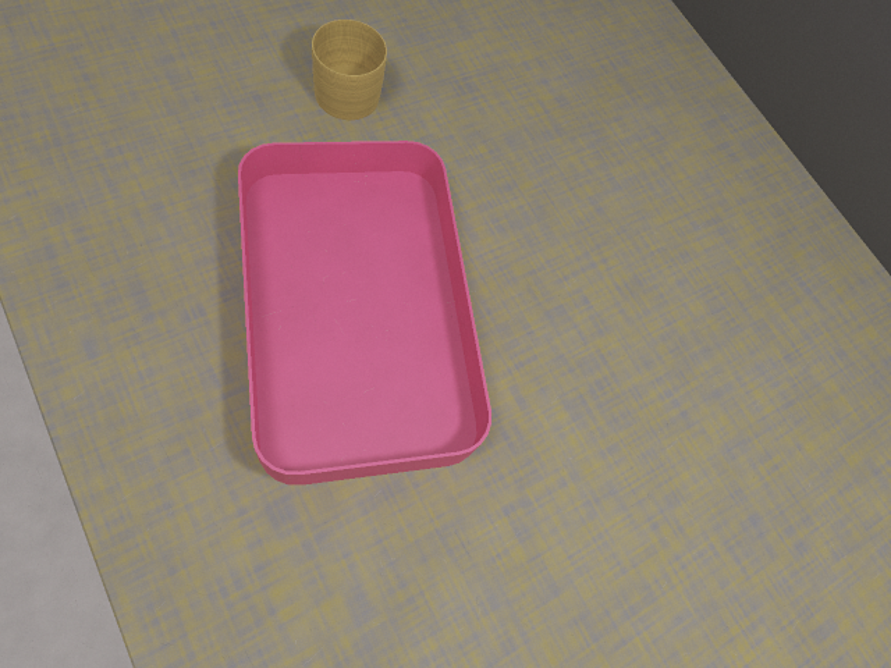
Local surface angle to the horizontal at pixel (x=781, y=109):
90°
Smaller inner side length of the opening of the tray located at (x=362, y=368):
0.187 m
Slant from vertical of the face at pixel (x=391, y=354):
90°
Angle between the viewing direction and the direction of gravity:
25°
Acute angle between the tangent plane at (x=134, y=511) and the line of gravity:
90°
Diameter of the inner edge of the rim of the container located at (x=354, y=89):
0.071 m
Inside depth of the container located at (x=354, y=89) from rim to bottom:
0.058 m
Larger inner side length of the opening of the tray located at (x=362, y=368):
0.303 m
